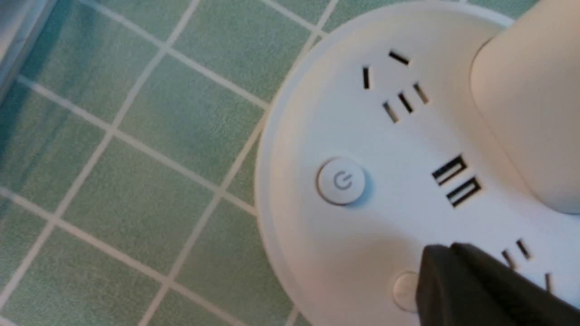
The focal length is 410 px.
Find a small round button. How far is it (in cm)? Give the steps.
Position in the image: (341, 174)
Edges: (316, 181), (364, 181)
Size in the image = 364 - 316 = 48 px
Actual size ≈ 1.5 cm
Distance = focal length · actual size / size in the image = 410 · 1.5 / 48 = 12.8 cm
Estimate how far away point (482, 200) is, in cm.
13.7
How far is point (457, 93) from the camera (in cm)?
13.9
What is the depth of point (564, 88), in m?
0.10
